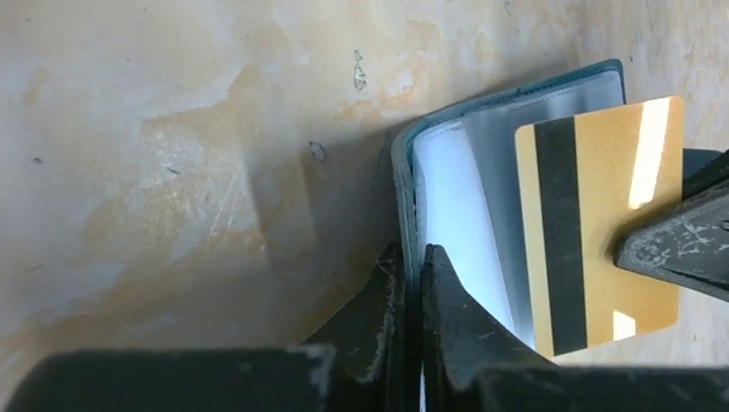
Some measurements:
Operator: Quick one: depth of the spot at pixel (257, 295) in millimeters?
Robot: 126
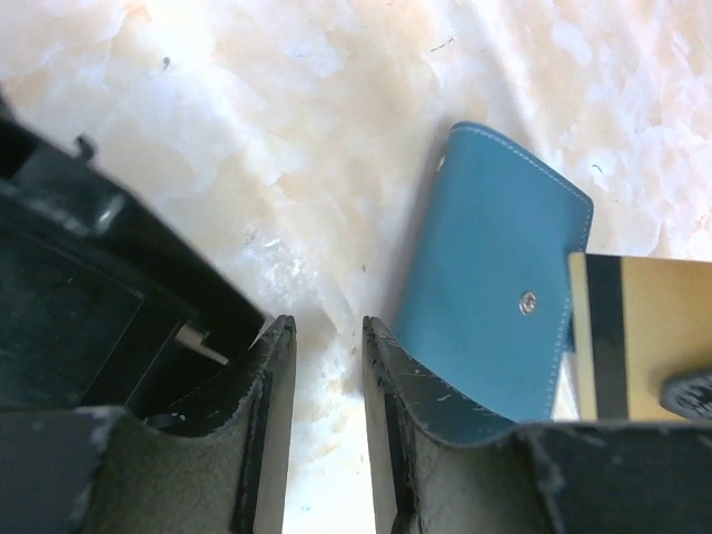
Operator: Quick one: depth of the spot at pixel (216, 295) in millimeters?
Robot: 94
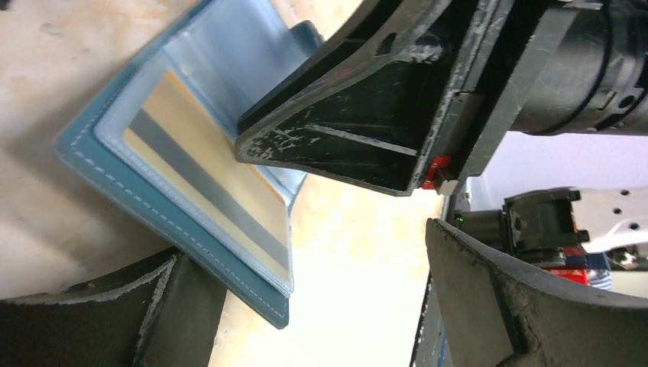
Operator: Quick one: depth of the spot at pixel (447, 247) in millimeters?
Robot: 121
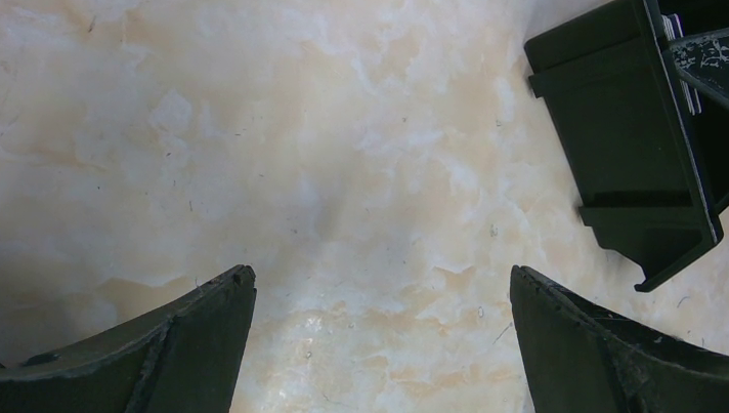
Operator: Quick one: depth of the spot at pixel (110, 199) in millimeters?
Robot: 170
